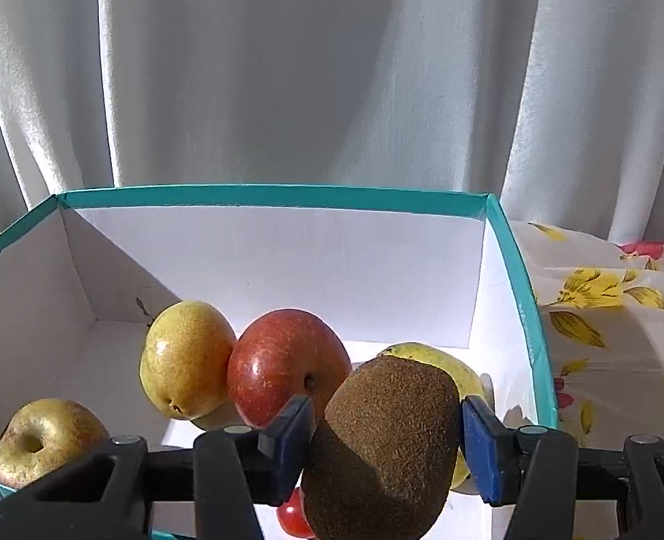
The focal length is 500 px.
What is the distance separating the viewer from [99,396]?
0.987ft

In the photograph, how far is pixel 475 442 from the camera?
10.9cm

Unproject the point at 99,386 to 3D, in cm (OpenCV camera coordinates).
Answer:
(-15.7, 7.5, 30.9)

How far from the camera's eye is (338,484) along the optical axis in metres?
0.114

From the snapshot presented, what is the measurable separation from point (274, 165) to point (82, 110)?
18.1 centimetres

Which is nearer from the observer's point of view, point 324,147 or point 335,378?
point 335,378

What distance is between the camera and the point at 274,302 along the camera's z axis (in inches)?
12.88

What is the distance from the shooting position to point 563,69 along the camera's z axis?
0.358m

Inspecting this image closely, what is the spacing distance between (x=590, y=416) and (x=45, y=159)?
463mm

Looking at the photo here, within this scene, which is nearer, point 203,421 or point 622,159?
point 203,421

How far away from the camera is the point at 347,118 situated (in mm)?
411

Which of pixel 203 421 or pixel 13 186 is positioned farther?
pixel 13 186

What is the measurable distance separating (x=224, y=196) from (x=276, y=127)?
0.463ft

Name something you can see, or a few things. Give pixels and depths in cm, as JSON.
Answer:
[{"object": "yellow-green pear", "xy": [186, 356], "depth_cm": 26.2}, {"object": "russet-yellow apple", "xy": [36, 441], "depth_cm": 20.3}, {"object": "red apple", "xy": [285, 366], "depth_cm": 24.3}, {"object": "fuzzy brown kiwi", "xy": [384, 455], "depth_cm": 11.5}]

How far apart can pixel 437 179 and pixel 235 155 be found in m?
0.175

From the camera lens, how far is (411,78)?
1.269 feet

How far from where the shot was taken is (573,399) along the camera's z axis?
0.275 metres

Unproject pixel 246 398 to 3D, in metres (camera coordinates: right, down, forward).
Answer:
(-0.043, 0.064, 0.248)
